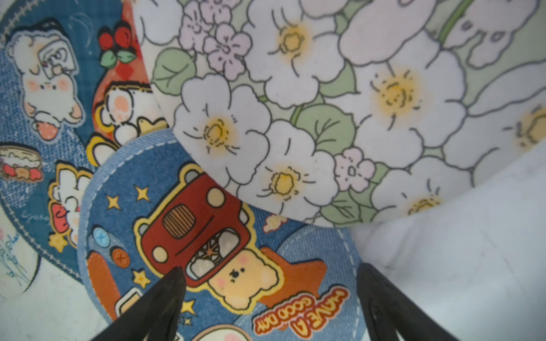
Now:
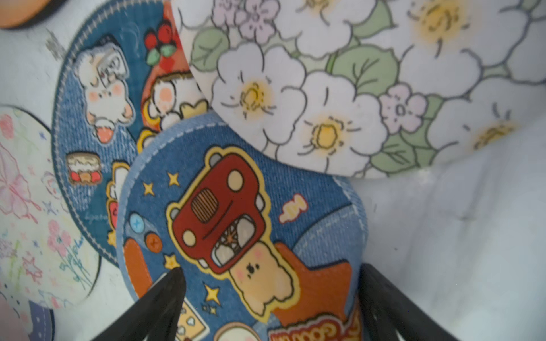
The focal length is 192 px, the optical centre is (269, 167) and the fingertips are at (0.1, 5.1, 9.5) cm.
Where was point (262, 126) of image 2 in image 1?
[225, 164]
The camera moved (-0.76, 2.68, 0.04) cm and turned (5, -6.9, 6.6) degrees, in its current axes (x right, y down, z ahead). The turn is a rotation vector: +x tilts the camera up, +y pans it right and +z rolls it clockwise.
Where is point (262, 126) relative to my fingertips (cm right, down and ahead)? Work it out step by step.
In image 1: (225, 164)
Lens distortion: small
Without the rotation = (225, 164) rotated by (-5, 6.9, -6.6) degrees = (250, 184)
Shift in y = 184 − 126 = 58 px
Pixels from centre = 184 − 167 = 17 px
Depth = (focal length × move down − pixels from centre × move ahead) ÷ shift = (192 × 2.68 − 17 × 0.04) ÷ 58 = (514.56 − 0.68) ÷ 58 = 513.88 ÷ 58 = 8.9 cm
Right of the camera = (x − centre x) × depth ÷ focal length = (262 − 269) × 8.9 ÷ 192 = -0.3 cm
Down from the camera = (y − centre y) × depth ÷ focal length = (126 − 167) × 8.9 ÷ 192 = -1.9 cm
Offset = (right, down, depth) − fingertips = (-0.3, -1.9, 8.9) − (0.1, 5.1, 9.5) = (-0.4, -7.0, -0.6) cm
Between the fingers? no
